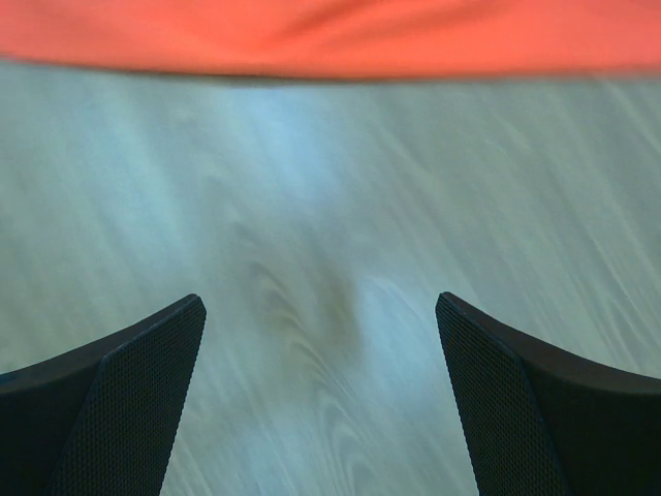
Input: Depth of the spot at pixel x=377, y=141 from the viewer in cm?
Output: 28.3 centimetres.
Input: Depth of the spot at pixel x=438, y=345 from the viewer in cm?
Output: 27.8 centimetres.
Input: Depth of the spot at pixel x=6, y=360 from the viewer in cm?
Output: 25.9 centimetres.
